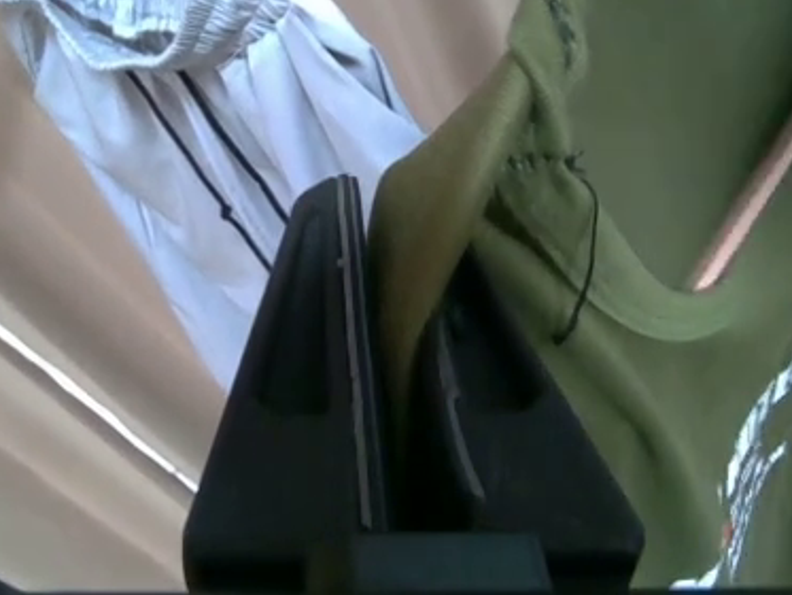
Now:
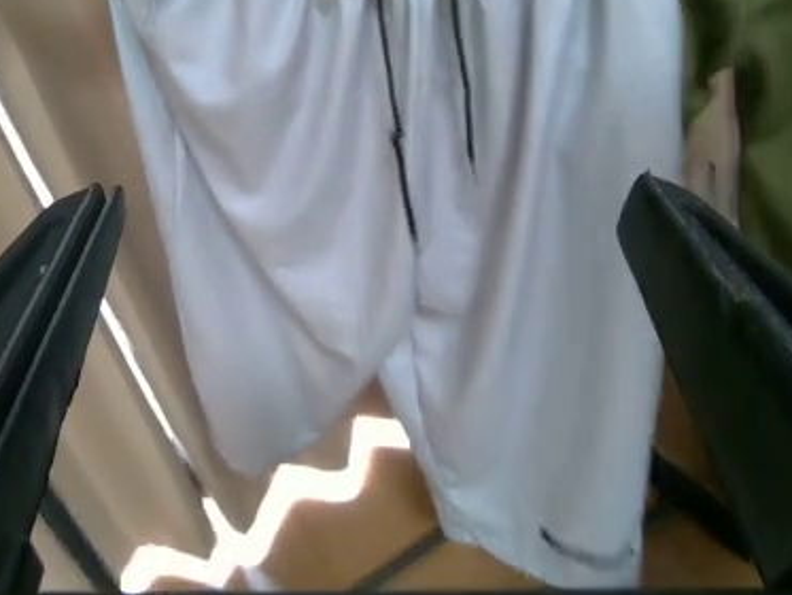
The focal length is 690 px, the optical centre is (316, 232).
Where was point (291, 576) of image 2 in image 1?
hidden
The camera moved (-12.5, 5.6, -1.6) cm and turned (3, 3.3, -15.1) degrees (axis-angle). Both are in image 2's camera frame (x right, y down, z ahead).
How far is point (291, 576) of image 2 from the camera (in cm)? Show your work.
In image 1: hidden, so can't triangulate
Depth ≈ 100.5 cm
